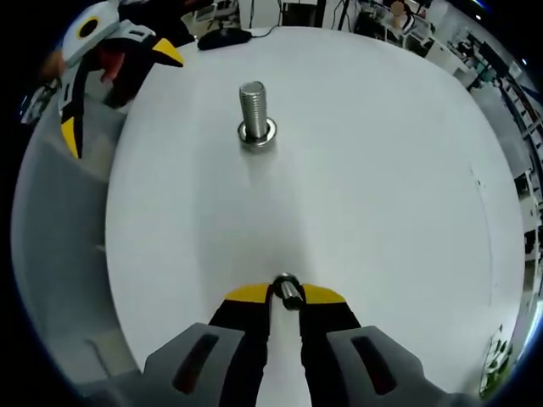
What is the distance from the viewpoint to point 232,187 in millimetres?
156

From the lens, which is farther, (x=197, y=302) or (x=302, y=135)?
(x=302, y=135)

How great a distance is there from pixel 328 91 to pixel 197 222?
21.9 cm

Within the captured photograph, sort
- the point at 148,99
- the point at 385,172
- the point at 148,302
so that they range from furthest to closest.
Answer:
the point at 148,99, the point at 385,172, the point at 148,302

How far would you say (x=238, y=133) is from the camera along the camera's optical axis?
0.155m

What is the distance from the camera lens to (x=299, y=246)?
0.470ft

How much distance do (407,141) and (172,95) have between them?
335 mm

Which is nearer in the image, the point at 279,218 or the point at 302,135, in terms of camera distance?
the point at 279,218

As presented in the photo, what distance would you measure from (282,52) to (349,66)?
11.5 centimetres

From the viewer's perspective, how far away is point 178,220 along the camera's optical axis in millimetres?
147

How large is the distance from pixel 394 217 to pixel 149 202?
24.6cm

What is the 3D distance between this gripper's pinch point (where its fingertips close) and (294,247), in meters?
0.036

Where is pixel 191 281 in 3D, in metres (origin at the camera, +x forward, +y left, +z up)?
(0.133, 0.075, -0.065)

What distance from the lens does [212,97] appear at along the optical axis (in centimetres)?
18.9

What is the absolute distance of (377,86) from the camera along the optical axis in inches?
8.14

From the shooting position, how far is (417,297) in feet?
0.421

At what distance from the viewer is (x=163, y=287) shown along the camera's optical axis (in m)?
0.130

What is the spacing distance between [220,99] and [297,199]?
0.522ft

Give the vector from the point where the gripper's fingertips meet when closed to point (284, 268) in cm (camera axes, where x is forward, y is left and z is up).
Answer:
(1.3, -0.1, 1.3)

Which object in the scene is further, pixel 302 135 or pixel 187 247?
pixel 302 135

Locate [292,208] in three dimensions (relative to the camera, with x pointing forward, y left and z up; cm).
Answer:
(15.2, -1.2, -0.1)

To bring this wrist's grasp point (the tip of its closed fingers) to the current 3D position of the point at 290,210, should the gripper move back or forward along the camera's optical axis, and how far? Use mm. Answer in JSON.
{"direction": "forward", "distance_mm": 26}

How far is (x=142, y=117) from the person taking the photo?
7.31 inches

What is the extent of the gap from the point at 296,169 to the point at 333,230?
0.064 m

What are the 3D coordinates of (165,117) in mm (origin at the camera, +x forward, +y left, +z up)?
(182, 149, 119)

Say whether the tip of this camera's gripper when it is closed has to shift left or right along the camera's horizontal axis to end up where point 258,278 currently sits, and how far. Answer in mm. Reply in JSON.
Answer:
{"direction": "left", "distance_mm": 20}

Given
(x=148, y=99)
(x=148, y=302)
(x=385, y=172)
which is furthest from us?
(x=148, y=99)
